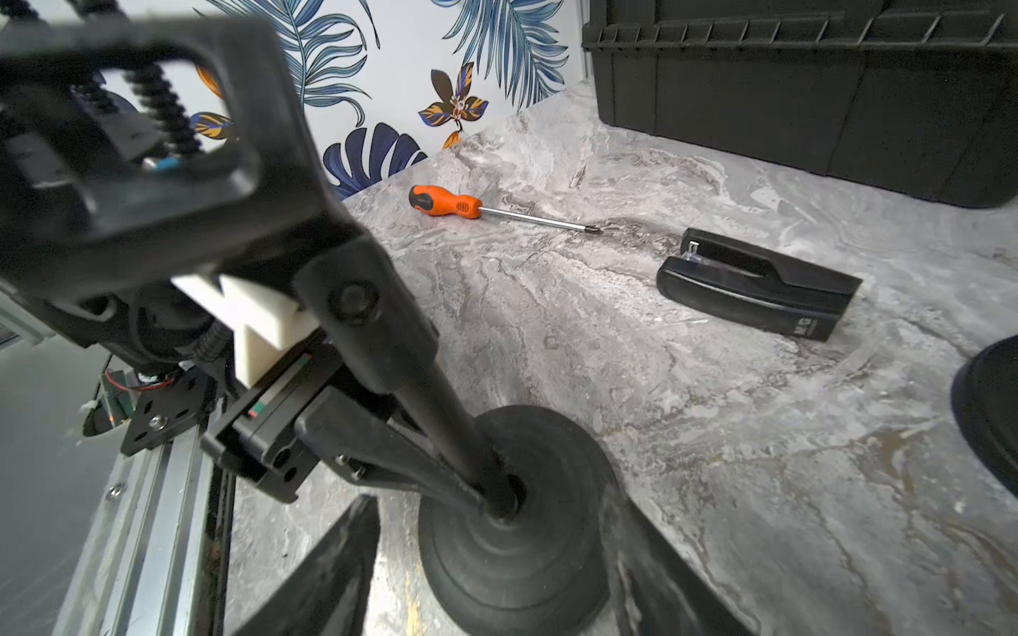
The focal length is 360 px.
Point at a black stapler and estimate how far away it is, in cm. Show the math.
Position in the image: (744, 283)
Endpoints: (745, 324), (767, 250)
Apparent size = √((767 - 745)² + (324 - 250)²) = 77 px
True size ≈ 4.8 cm
Distance from the camera = focal length × true size / apparent size = 360 × 4.8 / 77 = 22.4 cm
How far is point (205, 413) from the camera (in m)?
0.32
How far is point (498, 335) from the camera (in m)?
0.29
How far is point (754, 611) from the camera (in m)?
0.15
